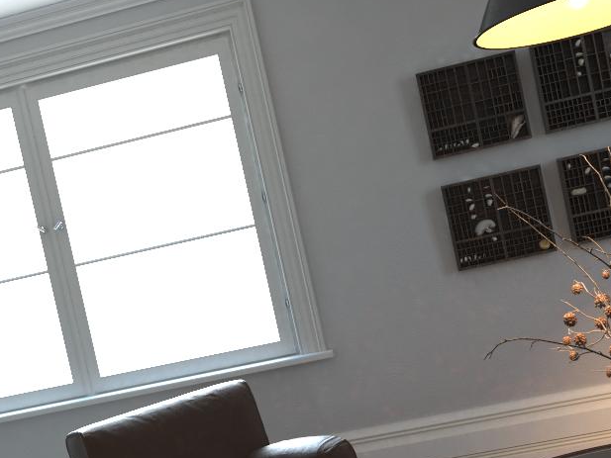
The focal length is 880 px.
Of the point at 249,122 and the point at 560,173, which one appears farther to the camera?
the point at 249,122

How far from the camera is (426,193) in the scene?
4258mm

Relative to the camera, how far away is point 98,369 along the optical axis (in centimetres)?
454

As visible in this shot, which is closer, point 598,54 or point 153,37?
point 598,54

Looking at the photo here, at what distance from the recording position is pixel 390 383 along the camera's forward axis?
4.28 meters

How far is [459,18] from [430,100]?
0.41 metres

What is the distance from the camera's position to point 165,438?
3.39 m

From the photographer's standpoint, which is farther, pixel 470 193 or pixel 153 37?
pixel 153 37

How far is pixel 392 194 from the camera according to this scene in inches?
169

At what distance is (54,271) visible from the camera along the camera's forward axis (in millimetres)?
4567

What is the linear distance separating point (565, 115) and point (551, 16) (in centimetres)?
193

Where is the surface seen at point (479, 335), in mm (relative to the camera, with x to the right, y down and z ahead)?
(843, 518, 4222)

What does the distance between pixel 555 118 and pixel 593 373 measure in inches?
48.2

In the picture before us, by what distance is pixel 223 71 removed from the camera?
4.44m

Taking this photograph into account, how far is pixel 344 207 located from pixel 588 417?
1540 millimetres

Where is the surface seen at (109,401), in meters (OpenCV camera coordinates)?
(-1.00, 0.88, 4.42)

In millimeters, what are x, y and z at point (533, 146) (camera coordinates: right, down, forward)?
(1079, -387, 4186)

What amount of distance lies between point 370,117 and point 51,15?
1682 mm

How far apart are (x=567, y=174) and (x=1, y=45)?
289 cm

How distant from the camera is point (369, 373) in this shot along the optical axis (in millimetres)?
4297

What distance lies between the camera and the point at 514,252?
165 inches
